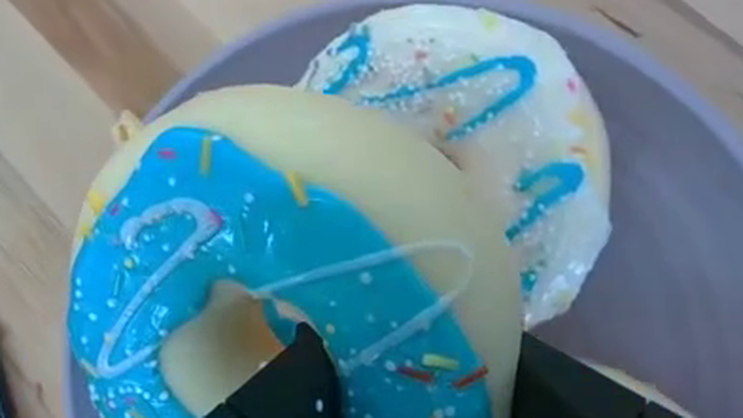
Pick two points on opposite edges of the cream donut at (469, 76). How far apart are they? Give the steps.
Real size ≈ 6.6 cm
Opposite edges: (380, 14), (600, 246)
Apparent size = √((600 - 380)² + (246 - 14)²) = 320 px
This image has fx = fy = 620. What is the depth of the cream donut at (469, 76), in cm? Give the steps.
Depth = focal length × real size / apparent size = 620 × 6.6 / 320 = 12.8 cm
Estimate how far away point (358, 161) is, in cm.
7.7
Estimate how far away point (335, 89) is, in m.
0.14
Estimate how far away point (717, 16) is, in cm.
14.4
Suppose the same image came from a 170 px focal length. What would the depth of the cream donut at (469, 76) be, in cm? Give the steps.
Depth = focal length × real size / apparent size = 170 × 6.6 / 320 = 3.5 cm
